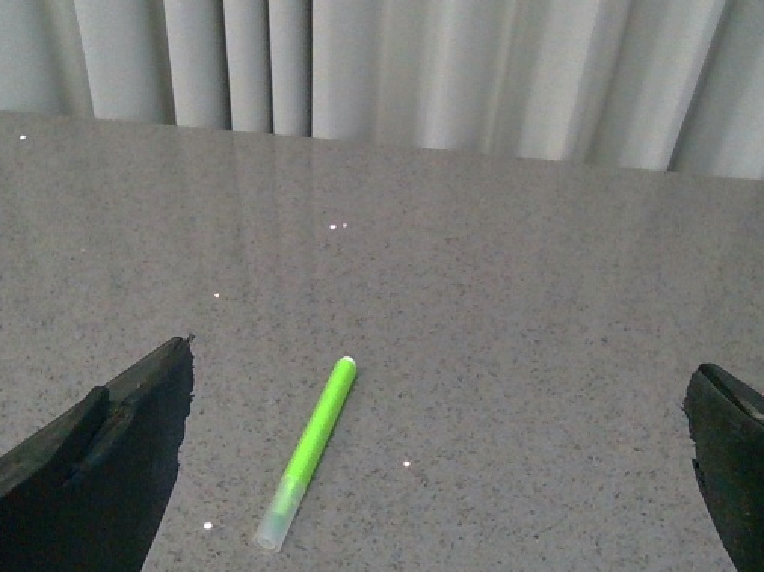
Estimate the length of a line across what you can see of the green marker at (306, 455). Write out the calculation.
Actual size ≈ 13.0 cm
Endpoints: (264, 549), (352, 358)
Size in pixels = √((352 − 264)² + (549 − 358)²) = 210 px
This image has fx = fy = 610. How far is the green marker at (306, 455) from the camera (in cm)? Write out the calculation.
Distance from the camera = focal length × actual size / size in pixels = 610 × 13.0 / 210 = 37.8 cm
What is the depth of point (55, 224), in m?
0.549
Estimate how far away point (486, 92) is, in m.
0.694
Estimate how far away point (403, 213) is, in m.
0.592
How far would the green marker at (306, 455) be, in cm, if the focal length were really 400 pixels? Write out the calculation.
Distance from the camera = focal length × actual size / size in pixels = 400 × 13.0 / 210 = 24.8 cm
